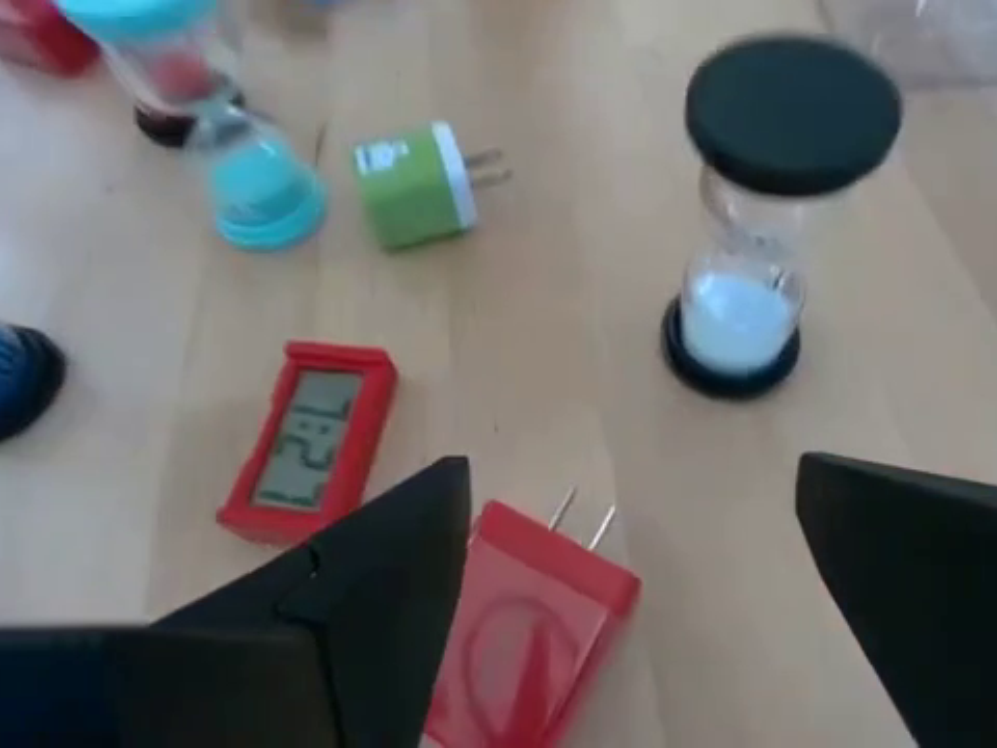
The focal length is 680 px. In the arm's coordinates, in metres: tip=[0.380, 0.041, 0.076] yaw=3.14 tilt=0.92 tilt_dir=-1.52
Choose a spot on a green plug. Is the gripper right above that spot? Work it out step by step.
Green plug: pixel (412, 185)
Where the gripper would land: (639, 592)
Gap right in the image: about -0.073 m
Gap up in the image: about 0.137 m
Image right, in the arm's axes = (cos(yaw), sin(yaw)) = (cos(3.14), sin(3.14)) = (-1.000, 0.002)
Image up, in the arm's axes = (-sin(yaw), cos(yaw)) = (-0.002, -1.000)
Move = gap right * image right + gap up * image up = -0.073 * (-1.000, 0.002) + 0.137 * (-0.002, -1.000) = (0.073, -0.137) m
Target = tip + move = (0.380, 0.041) + (0.073, -0.137) = (0.453, -0.096) m
Distance to move = sqrt(0.073^2 + (-0.137)^2) = 0.155 m
Lined up (within 0.02 m)? 0.155 >= 0.02, so no
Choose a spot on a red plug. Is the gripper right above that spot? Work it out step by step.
Red plug: pixel (520, 622)
Where the gripper would land: (639, 592)
Gap right in the image: about -0.029 m
Gap up in the image: about -0.007 m
Image right, in the arm's axes = (cos(yaw), sin(yaw)) = (cos(3.14), sin(3.14)) = (-1.000, 0.002)
Image up, in the arm's axes = (-sin(yaw), cos(yaw)) = (-0.002, -1.000)
Move = gap right * image right + gap up * image up = -0.029 * (-1.000, 0.002) + (-0.007) * (-0.002, -1.000) = (0.029, 0.007) m
Target = tip + move = (0.380, 0.041) + (0.029, 0.007) = (0.409, 0.048) m
Distance to move = sqrt(0.029^2 + 0.007^2) = 0.030 m
Lined up (within 0.02 m)? 0.030 >= 0.02, so no
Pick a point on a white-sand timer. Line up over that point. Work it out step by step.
White-sand timer: pixel (769, 229)
Where the gripper would land: (639, 592)
Gap right in the image: about 0.034 m
Gap up in the image: about 0.073 m
Image right, in the arm's axes = (cos(yaw), sin(yaw)) = (cos(3.14), sin(3.14)) = (-1.000, 0.002)
Image up, in the arm's axes = (-sin(yaw), cos(yaw)) = (-0.002, -1.000)
Move = gap right * image right + gap up * image up = 0.034 * (-1.000, 0.002) + 0.073 * (-0.002, -1.000) = (-0.034, -0.073) m
Target = tip + move = (0.380, 0.041) + (-0.034, -0.073) = (0.346, -0.032) m
Distance to move = sqrt((-0.034)^2 + (-0.073)^2) = 0.081 m
Lined up to begin with (within 0.02 m)? 0.081 >= 0.02, so no
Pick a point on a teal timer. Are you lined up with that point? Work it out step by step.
Teal timer: pixel (229, 125)
Where the gripper would land: (639, 592)
Gap right in the image: about -0.138 m
Gap up in the image: about 0.158 m
Image right, in the arm's axes = (cos(yaw), sin(yaw)) = (cos(3.14), sin(3.14)) = (-1.000, 0.002)
Image up, in the arm's axes = (-sin(yaw), cos(yaw)) = (-0.002, -1.000)
Move = gap right * image right + gap up * image up = -0.138 * (-1.000, 0.002) + 0.158 * (-0.002, -1.000) = (0.138, -0.158) m
Target = tip + move = (0.380, 0.041) + (0.138, -0.158) = (0.518, -0.117) m
Distance to move = sqrt(0.138^2 + (-0.158)^2) = 0.210 m
Lined up (within 0.02 m)? 0.210 >= 0.02, so no
